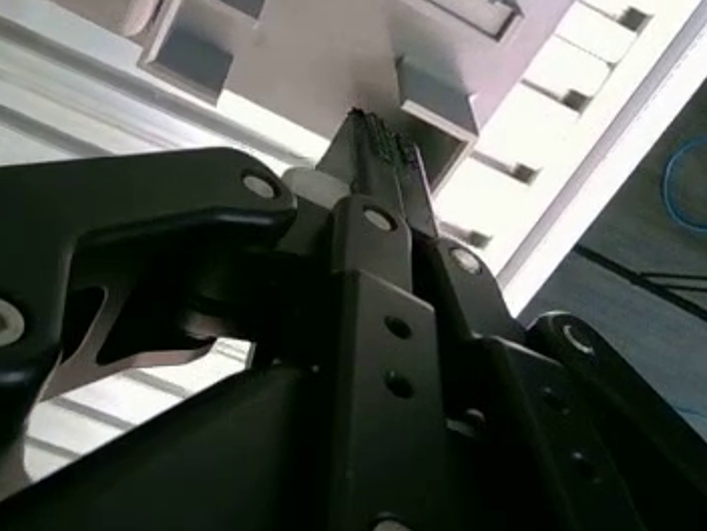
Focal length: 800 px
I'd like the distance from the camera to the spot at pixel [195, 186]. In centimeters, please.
Maybe 10.7 centimeters.

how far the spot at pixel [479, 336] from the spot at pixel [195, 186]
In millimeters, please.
Roughly 44 millimeters in a straight line.

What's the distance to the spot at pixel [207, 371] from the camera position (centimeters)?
Estimated at 43.6 centimeters.

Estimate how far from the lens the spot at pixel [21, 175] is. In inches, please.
The spot at pixel [21, 175] sits about 3.6 inches away.

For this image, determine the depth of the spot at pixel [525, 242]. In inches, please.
About 15.3 inches.

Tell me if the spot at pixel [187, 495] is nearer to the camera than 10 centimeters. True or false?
true

